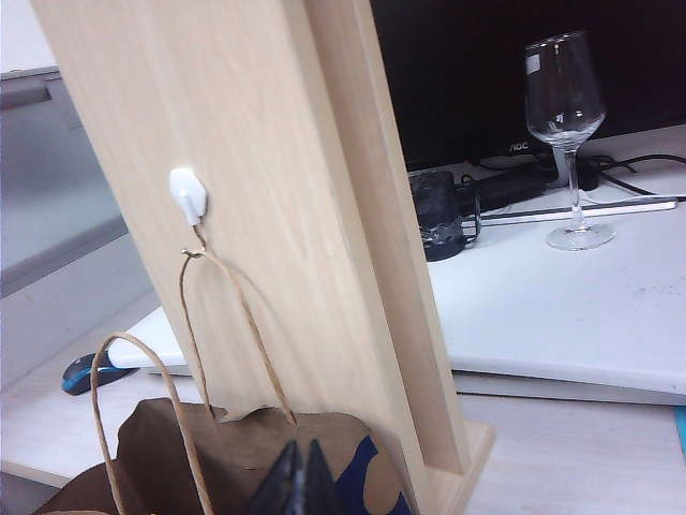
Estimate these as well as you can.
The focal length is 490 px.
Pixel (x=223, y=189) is 269 mm above the tabletop.
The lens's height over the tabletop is 321 mm.
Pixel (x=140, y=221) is 253 mm above the tabletop.
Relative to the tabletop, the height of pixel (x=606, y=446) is 0 mm.
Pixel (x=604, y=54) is 227 mm above the tabletop.
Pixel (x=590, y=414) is 0 mm above the tabletop.
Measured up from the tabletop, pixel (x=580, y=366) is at 53 mm.
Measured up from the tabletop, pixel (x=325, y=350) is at 166 mm.
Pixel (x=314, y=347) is 167 mm above the tabletop.
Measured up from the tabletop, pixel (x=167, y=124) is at 309 mm.
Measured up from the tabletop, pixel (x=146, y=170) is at 286 mm.
